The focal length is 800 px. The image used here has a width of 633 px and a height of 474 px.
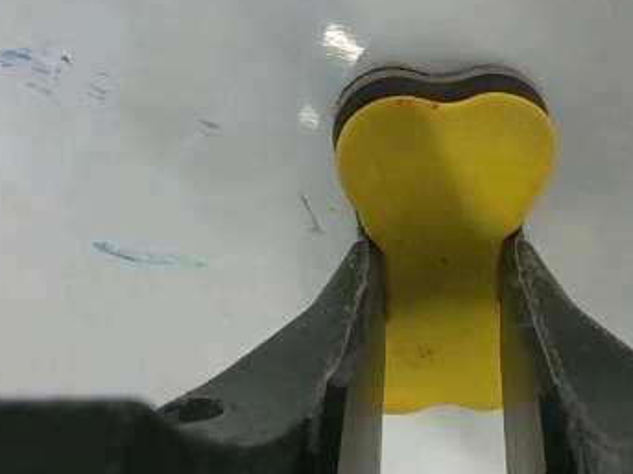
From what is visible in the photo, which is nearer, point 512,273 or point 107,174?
point 512,273

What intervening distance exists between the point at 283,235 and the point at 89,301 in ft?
0.161

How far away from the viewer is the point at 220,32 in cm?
15.6

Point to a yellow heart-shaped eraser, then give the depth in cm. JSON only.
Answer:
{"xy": [443, 157], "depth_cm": 13.4}

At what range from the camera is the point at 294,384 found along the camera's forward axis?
8.5 cm

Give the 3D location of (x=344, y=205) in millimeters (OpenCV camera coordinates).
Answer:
(6, -7, 168)

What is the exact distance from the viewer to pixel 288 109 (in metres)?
0.158

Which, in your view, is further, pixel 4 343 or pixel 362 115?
pixel 4 343

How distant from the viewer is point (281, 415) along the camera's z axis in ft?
0.245

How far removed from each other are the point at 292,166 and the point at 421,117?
4.0 cm

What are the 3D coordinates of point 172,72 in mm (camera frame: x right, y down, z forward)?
(-27, -32, 160)

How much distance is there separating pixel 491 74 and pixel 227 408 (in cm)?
8.6

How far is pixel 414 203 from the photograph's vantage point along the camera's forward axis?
138 millimetres

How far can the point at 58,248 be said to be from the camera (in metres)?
0.184

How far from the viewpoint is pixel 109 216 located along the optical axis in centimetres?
17.7

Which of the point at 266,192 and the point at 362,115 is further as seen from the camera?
the point at 266,192

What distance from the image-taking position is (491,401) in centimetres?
15.1
